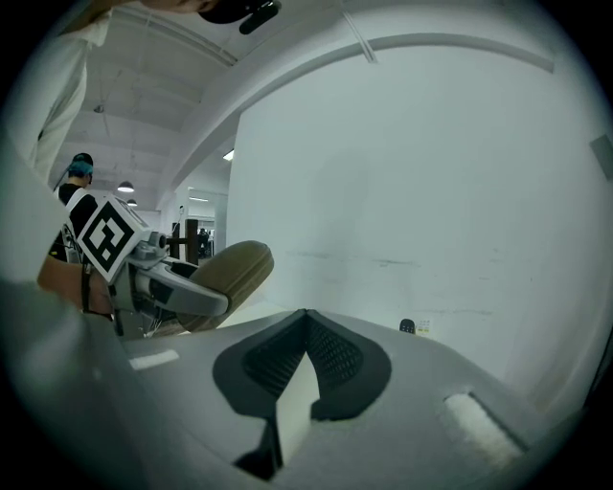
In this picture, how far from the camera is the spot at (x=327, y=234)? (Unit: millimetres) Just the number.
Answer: 518
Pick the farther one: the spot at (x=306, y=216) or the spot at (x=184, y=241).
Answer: spot at (x=184, y=241)
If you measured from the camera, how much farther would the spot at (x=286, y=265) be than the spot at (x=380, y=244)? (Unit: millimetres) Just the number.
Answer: 200
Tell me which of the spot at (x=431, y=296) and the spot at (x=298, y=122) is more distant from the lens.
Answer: spot at (x=298, y=122)
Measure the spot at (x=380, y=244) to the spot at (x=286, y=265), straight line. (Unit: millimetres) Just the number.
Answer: 385
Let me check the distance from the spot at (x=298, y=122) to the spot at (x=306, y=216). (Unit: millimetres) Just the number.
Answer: 475
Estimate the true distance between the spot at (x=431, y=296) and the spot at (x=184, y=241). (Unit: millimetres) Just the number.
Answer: 2269
